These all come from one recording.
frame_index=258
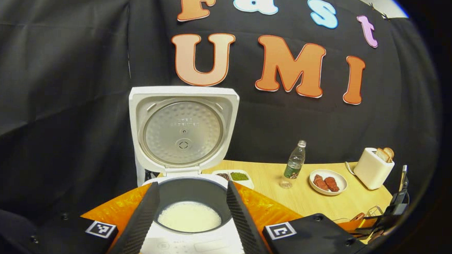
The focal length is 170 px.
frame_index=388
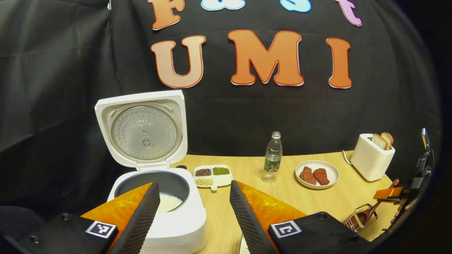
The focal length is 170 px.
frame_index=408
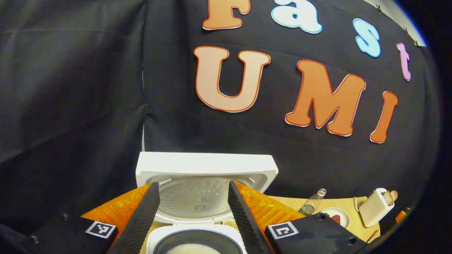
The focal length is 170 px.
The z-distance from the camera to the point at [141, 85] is 0.75 m.
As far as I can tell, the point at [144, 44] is 0.67 m from the camera.
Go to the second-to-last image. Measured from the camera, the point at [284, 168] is 0.72 m away.
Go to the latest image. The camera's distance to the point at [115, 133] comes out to 0.64 m.
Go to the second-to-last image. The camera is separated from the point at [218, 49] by 0.73 m.
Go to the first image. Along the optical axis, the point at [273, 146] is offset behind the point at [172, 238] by 0.62 m.
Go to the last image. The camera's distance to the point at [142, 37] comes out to 0.65 m.
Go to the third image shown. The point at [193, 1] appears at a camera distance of 0.59 m.
